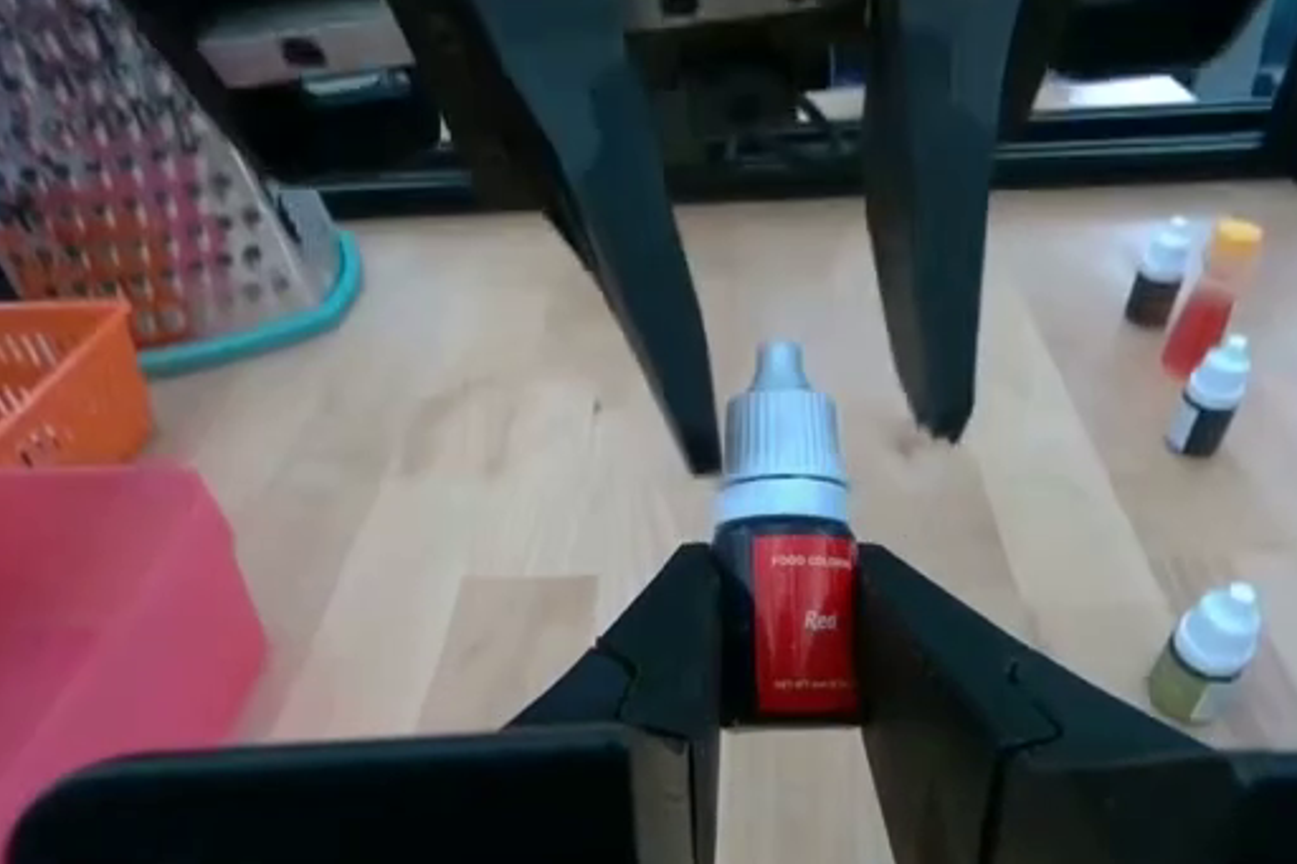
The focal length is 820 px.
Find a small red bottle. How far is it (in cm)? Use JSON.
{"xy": [1214, 287], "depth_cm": 31.8}
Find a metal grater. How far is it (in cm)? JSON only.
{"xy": [122, 203], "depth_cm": 36.3}
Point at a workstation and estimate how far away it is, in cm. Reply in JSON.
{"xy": [447, 459], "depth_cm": 33.2}
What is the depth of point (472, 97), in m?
0.12
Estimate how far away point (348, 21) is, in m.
0.12
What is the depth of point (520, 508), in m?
0.31
